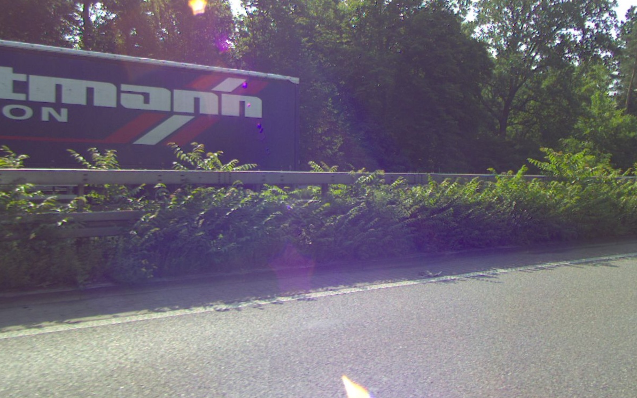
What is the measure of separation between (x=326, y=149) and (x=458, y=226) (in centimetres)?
785

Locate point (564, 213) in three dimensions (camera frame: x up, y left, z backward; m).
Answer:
(-0.27, -4.95, -11.15)

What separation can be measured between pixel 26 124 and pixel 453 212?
962cm

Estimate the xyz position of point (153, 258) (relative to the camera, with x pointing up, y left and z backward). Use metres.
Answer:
(-0.71, 2.05, -6.43)

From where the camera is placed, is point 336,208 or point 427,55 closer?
point 336,208

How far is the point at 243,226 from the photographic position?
7.23 metres

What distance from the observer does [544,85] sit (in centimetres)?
5063

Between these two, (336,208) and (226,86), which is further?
(226,86)

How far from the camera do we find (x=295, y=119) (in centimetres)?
1611

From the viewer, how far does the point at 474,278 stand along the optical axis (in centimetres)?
721

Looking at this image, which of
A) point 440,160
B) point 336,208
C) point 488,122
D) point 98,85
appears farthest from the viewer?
point 488,122

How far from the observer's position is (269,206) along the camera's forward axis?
792cm

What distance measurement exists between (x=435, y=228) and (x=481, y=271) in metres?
1.72

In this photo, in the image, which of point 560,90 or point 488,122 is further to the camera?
point 488,122

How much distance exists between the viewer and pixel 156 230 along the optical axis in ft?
21.5

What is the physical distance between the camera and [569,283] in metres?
7.14

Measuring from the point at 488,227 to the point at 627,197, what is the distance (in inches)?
190

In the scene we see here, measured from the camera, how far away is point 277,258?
24.1ft

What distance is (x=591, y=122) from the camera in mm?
66751

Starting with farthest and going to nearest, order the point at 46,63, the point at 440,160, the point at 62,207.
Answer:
the point at 440,160, the point at 46,63, the point at 62,207

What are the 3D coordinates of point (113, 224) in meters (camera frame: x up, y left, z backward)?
(-0.31, 2.60, -6.48)

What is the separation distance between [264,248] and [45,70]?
26.3ft

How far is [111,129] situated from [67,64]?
181 centimetres
